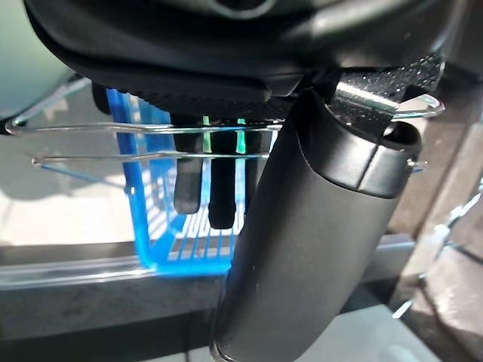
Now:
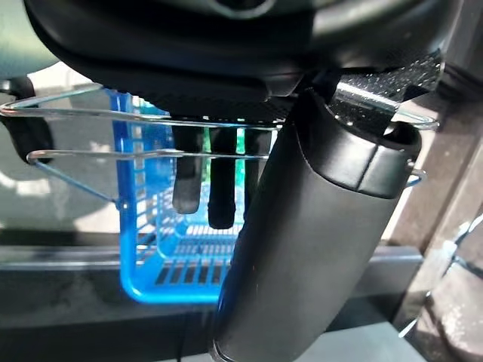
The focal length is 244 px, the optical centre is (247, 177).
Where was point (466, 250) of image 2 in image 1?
[458, 233]
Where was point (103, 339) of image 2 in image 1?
[115, 340]
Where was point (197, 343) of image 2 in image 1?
[203, 337]
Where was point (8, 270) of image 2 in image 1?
[22, 288]
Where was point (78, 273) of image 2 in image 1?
[86, 285]
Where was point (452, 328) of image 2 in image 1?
[444, 307]
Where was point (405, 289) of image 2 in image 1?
[399, 274]
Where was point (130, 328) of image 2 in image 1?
[140, 329]
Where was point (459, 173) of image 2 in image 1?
[450, 162]
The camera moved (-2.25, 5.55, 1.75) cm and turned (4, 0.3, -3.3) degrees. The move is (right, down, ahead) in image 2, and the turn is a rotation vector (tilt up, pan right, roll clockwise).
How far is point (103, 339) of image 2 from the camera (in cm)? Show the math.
In image 1: (115, 340)
Lens distortion: small
With the camera's turn undone = (115, 340) rotated by (-4, -0.3, 3.3) degrees = (96, 358)
Disparity in y = 358 − 339 = 19 px
Pixels from centre = 358 − 177 = 181 px
Depth = (focal length × move down − pixels from centre × move ahead) / disparity = (244 × 5.55 − 181 × 1.75) / 19 = (1354.2 − 316.75) / 19 = 1037.45 / 19 = 54.6 cm
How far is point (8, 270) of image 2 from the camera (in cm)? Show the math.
In image 1: (22, 288)
Lens distortion: small
With the camera's turn undone = (22, 288) rotated by (-4, -0.3, 3.3) degrees = (5, 296)
Disparity in y = 296 − 270 = 26 px
Pixels from centre = 296 − 177 = 119 px
Depth = (focal length × move down − pixels from centre × move ahead) / disparity = (244 × 5.55 − 119 × 1.75) / 26 = (1354.2 − 208.25) / 26 = 1145.95 / 26 = 44.1 cm
